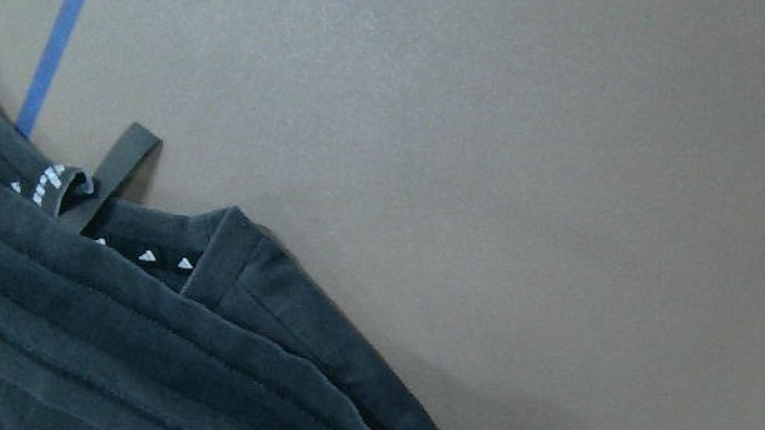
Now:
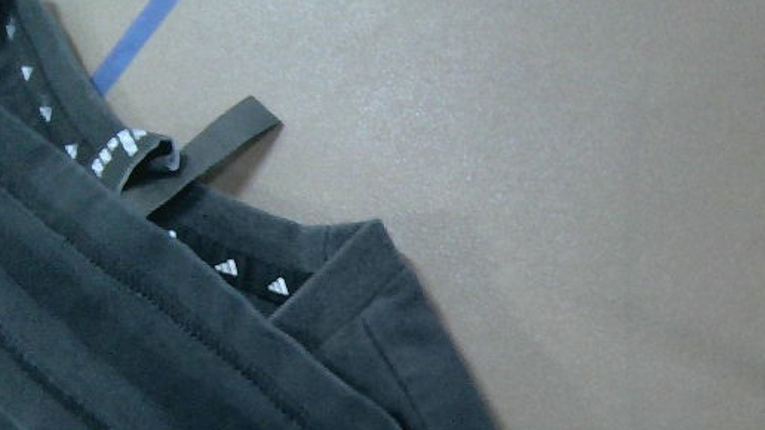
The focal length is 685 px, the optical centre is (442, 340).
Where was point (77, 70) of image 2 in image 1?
[2, 122]
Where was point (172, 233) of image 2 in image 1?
[102, 241]
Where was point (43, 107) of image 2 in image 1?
out of view
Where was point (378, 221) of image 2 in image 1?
[236, 207]
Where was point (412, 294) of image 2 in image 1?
[270, 257]
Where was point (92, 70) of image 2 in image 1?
[14, 116]
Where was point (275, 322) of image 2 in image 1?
[184, 295]
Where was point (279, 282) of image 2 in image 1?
[184, 261]
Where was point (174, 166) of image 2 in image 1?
[90, 191]
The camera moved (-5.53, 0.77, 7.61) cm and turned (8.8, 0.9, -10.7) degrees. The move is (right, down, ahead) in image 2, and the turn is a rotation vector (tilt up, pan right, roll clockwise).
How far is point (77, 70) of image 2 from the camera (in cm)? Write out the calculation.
Same point in image 1: (2, 122)
Lens distortion: small
Without the rotation = (2, 122) rotated by (-8.8, -0.9, 10.7) degrees = (44, 156)
Shift in y = 156 - 70 = 86 px
Pixels from centre = 156 - 340 = -184 px
Depth = (focal length · move down - pixels from centre · move ahead) / shift = (685 · 0.77 - (-184) · 7.61) / 86 = (527.45 - (-1400.24)) / 86 = 1927.69 / 86 = 22.4 cm
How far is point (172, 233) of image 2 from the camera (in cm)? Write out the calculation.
Same point in image 1: (102, 241)
Lens distortion: small
Without the rotation = (102, 241) rotated by (-8.8, -0.9, 10.7) degrees = (109, 284)
Shift in x = 109 - 172 = -63 px
Pixels from centre = 109 - 442 = -333 px
Depth = (focal length · move right - pixels from centre · move ahead) / shift = (685 · (-5.53) - (-333) · 7.61) / (-63) = (-3788.05 - (-2534.13)) / (-63) = -1253.92 / (-63) = 19.9 cm
